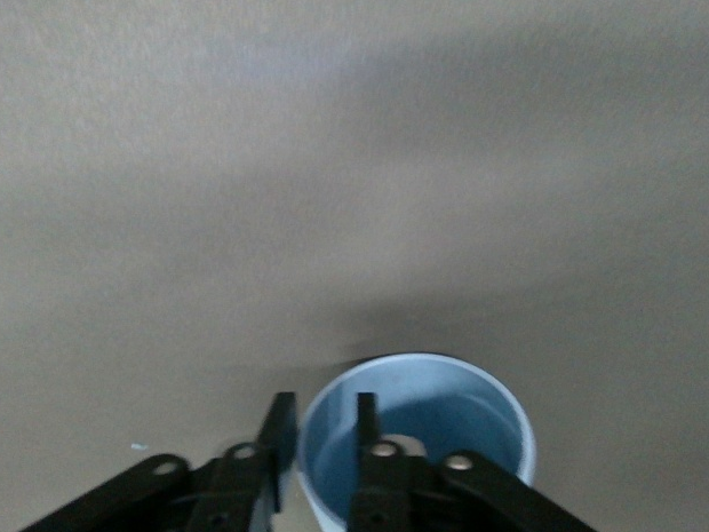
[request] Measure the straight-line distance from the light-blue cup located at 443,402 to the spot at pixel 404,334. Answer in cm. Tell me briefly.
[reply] Around 3.1 centimetres, point to point.
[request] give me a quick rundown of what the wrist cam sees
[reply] A black two-fingered gripper reaches in from the bottom edge, with one finger over the opening of a light blue cup and the other just outside its rim. The rest of the view is a mostly bare grey surface with soft shadows and a tiny pale scrap at the lower left.
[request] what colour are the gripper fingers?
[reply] The gripper fingers are black.
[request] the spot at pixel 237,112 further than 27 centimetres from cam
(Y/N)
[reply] N
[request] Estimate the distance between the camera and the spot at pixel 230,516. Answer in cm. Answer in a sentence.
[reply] It's about 8.7 centimetres away.
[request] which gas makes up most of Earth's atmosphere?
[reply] Nitrogen
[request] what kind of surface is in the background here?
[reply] It's a plain, matte grey surface with soft, uneven shading.
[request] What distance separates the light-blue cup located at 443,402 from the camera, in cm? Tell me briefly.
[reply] Roughly 17.6 centimetres from the viewpoint.
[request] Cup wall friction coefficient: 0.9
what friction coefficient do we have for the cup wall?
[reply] The cup wall's friction coefficient is 0.9.
